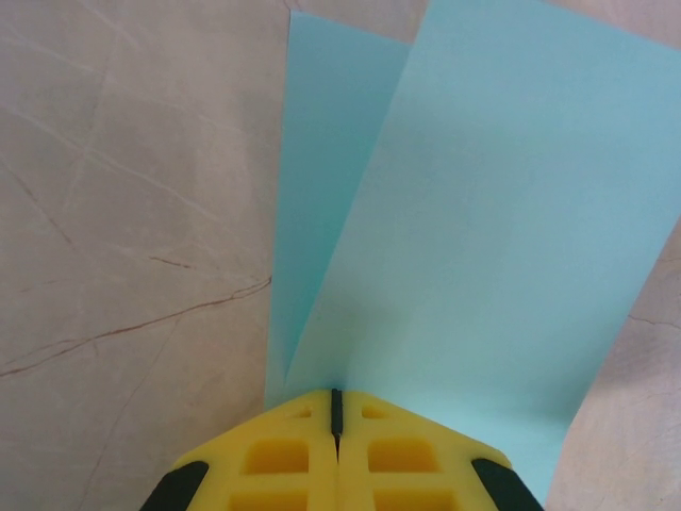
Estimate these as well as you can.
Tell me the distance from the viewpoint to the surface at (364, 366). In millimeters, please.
95 millimeters
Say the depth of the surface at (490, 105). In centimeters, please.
9.5 centimeters
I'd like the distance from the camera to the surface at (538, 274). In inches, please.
4.6 inches
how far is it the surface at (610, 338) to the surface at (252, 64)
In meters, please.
0.146 meters
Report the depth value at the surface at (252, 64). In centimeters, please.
7.3 centimeters
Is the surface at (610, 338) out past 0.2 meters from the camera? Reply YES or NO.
NO
